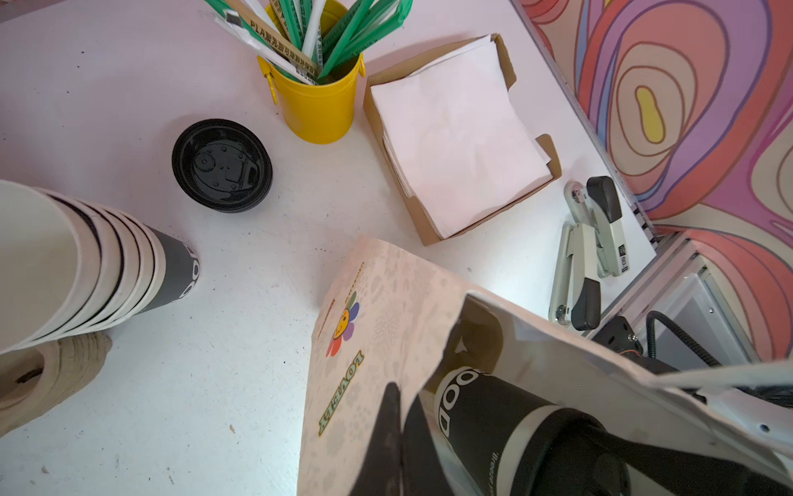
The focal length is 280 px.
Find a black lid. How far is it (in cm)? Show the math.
Pixel: (219, 159)
Endpoints: (206, 206), (238, 124)
Size in pixels = sqrt((238 - 206)^2 + (206 - 124)^2) = 88 px
True size: about 9.0 cm
Depth = focal length * true size / size in pixels = 280 * 9.0 / 88 = 28.6 cm
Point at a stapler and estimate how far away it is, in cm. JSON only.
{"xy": [593, 252], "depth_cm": 40.4}
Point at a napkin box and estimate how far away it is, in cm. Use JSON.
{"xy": [397, 71], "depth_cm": 35.6}
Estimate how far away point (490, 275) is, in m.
0.40
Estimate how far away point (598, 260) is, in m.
0.44
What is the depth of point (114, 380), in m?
0.29
